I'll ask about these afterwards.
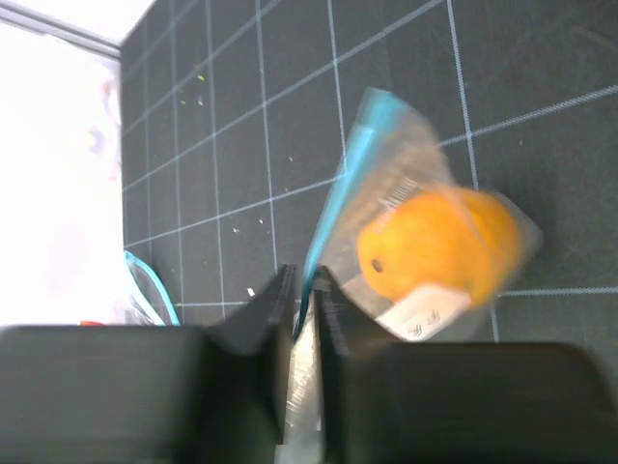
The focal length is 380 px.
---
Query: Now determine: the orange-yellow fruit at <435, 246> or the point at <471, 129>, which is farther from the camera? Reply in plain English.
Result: Between the orange-yellow fruit at <435, 246> and the point at <471, 129>, the greater distance from the camera belongs to the point at <471, 129>.
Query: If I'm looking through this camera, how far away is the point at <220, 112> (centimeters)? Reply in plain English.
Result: The distance from the camera to the point at <220, 112> is 48.0 centimeters.
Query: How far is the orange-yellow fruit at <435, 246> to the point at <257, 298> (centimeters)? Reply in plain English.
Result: Measured in 3D, the distance from the orange-yellow fruit at <435, 246> to the point at <257, 298> is 9.9 centimeters.
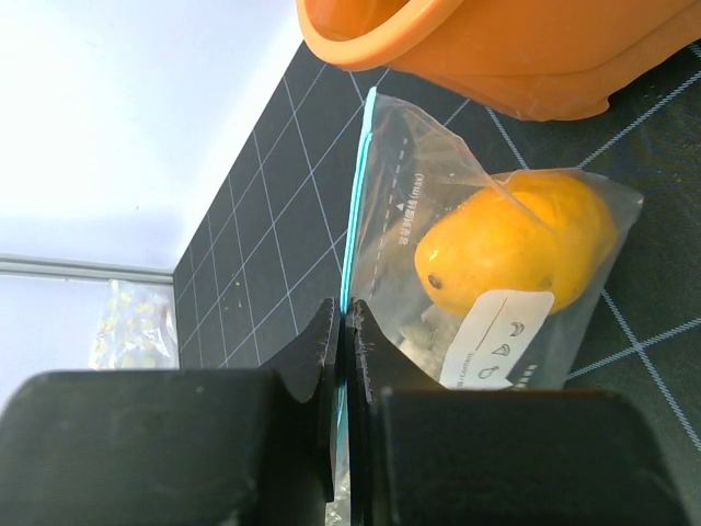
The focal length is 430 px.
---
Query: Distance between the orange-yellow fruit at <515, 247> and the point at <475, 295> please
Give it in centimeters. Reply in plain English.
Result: The distance separating the orange-yellow fruit at <515, 247> and the point at <475, 295> is roughly 2.5 centimeters.
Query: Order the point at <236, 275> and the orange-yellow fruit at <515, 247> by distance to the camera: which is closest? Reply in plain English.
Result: The point at <236, 275> and the orange-yellow fruit at <515, 247> differ in depth, and the closer of them is the orange-yellow fruit at <515, 247>.
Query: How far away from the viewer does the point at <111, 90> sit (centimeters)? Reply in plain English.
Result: Looking through the camera, the point at <111, 90> is about 58.4 centimeters away.
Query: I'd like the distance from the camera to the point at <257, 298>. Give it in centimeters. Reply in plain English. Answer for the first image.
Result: Measured from the camera, the point at <257, 298> is 10.6 centimeters away.
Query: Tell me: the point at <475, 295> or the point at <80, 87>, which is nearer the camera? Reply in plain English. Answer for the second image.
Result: Depth-wise, of the point at <475, 295> and the point at <80, 87>, the nearer is the point at <475, 295>.
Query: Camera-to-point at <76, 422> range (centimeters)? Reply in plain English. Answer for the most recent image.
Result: The distance between the lens and the point at <76, 422> is 3.2 centimeters.
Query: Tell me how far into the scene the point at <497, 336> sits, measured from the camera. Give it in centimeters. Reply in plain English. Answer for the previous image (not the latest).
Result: Judging by eye, the point at <497, 336> is 24.3 centimeters from the camera.
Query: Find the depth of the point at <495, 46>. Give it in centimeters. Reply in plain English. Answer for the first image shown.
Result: The estimated depth of the point at <495, 46> from the camera is 24.8 centimeters.
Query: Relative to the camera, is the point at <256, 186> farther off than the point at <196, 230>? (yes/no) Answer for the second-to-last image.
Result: No.
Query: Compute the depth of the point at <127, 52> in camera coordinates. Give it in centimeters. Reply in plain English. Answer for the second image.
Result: The point at <127, 52> has a depth from the camera of 54.7 centimeters.
